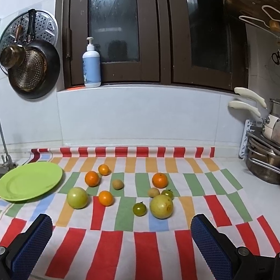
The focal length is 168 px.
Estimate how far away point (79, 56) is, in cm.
51.8
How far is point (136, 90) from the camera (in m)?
0.510
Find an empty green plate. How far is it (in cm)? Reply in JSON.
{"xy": [30, 180], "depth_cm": 45.9}
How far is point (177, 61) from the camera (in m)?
0.502
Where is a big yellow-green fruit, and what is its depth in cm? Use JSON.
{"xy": [77, 197], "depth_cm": 35.2}
